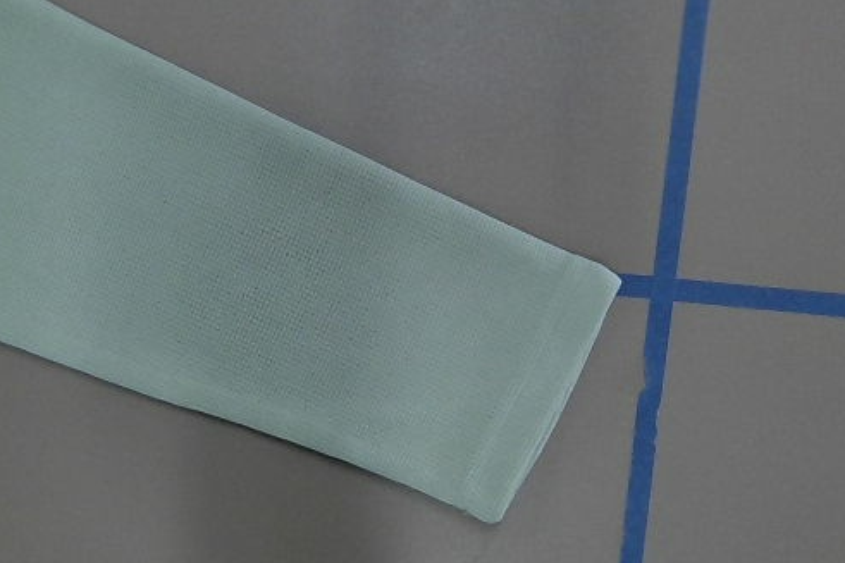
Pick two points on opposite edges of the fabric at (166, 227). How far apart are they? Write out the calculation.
Actual size ≈ 14.1 cm
Opposite edges: (96, 374), (230, 95)
Size in the image = √((230 − 96)² + (374 − 95)²) = 310 px
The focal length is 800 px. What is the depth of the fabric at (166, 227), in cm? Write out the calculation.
Depth = focal length × actual size / size in the image = 800 × 14.1 / 310 = 36.4 cm
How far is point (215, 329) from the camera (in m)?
0.36
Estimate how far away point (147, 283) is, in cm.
36.4
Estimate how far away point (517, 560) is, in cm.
35.9
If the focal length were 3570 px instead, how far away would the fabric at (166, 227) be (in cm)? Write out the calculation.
Depth = focal length × actual size / size in the image = 3570 × 14.1 / 310 = 162.4 cm
